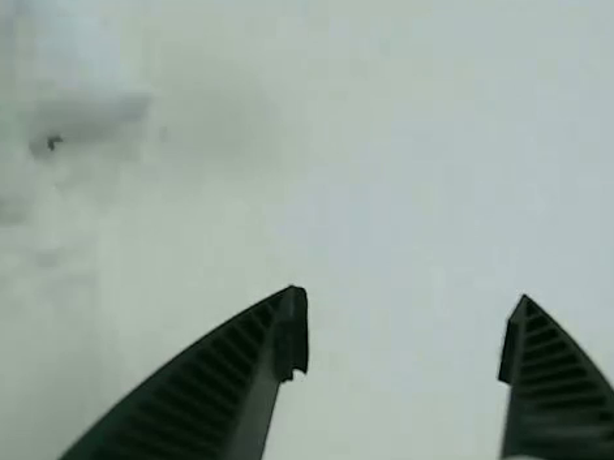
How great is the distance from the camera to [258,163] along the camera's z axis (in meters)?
0.192

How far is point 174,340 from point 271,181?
63 millimetres

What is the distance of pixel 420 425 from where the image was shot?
0.220 meters

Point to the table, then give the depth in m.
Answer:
(433, 108), 0.195 m

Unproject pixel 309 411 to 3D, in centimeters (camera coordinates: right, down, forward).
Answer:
(0.1, 6.5, 21.3)

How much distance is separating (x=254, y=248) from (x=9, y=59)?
0.091m

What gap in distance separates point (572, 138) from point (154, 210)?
146mm

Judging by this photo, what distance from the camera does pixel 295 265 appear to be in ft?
0.660

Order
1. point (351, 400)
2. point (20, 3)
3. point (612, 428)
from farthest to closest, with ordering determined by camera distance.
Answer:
point (351, 400) > point (20, 3) > point (612, 428)

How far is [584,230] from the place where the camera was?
0.213m

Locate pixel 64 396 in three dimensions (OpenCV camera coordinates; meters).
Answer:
(-0.080, 0.055, 0.200)

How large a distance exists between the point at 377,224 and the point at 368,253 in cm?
1.1

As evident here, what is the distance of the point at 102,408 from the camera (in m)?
0.203

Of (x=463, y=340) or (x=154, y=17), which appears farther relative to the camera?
(x=463, y=340)

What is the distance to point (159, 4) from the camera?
178mm

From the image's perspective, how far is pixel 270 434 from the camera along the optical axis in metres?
0.213

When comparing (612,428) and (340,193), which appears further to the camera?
(340,193)

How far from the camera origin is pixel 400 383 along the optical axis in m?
0.216
